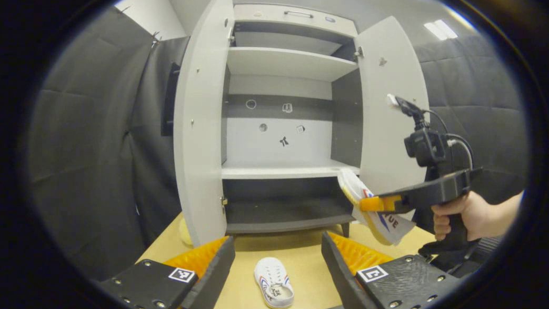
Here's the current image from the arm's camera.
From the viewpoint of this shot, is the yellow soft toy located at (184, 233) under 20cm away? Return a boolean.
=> False
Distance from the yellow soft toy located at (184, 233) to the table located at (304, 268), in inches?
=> Straight line: 17.2in.
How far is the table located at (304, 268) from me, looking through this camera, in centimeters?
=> Close to 41.3cm.
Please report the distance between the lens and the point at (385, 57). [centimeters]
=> The depth is 34.8cm.
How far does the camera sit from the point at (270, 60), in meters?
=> Roughly 0.541m.
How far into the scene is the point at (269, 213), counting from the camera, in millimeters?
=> 612mm.
